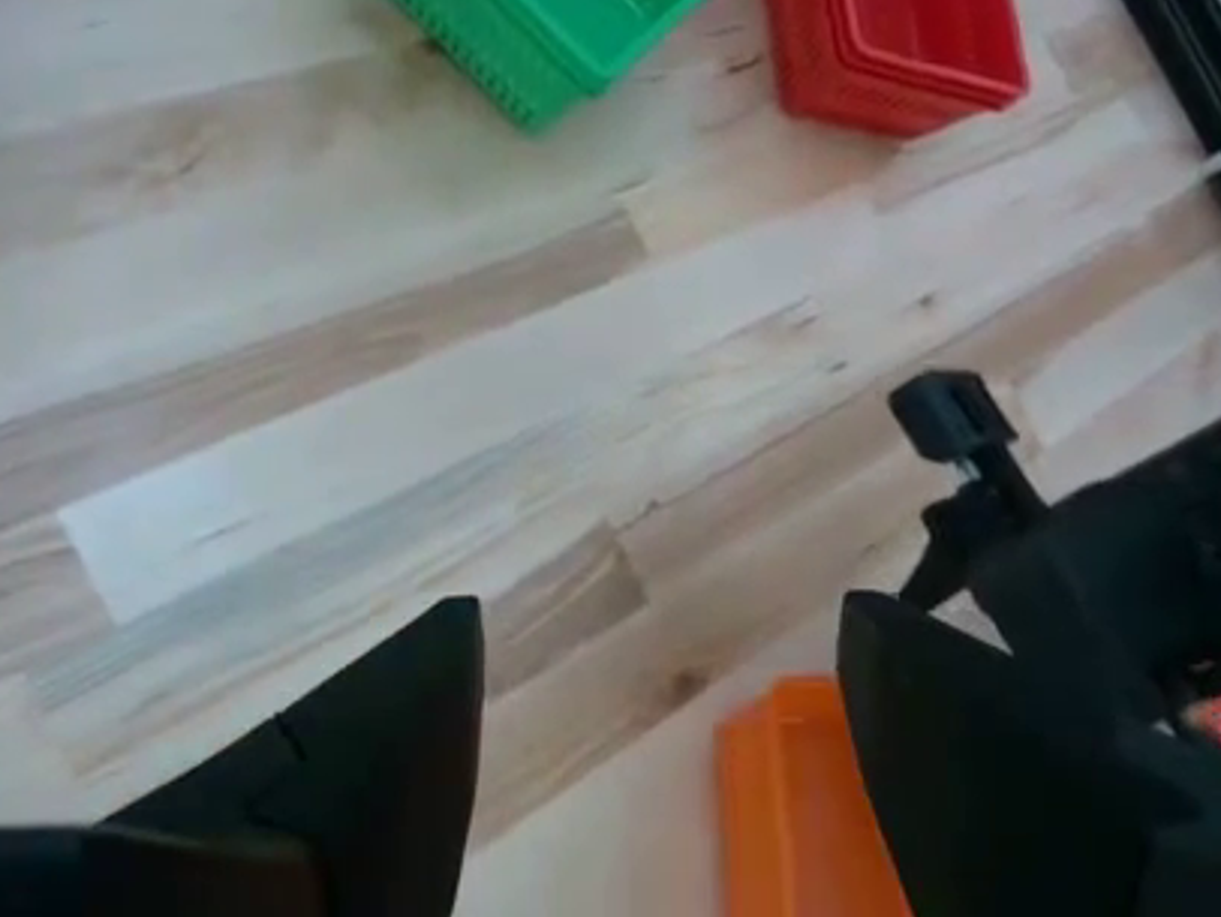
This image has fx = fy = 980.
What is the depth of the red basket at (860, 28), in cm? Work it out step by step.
True size ≈ 12.6 cm
Edges: (771, 28), (1018, 28)
Apparent size = 1018 − 771 = 247 px
Depth = focal length × true size / apparent size = 980 × 12.6 / 247 = 50.0 cm
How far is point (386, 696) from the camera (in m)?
0.079
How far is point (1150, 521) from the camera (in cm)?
29.8
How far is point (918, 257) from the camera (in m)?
0.532
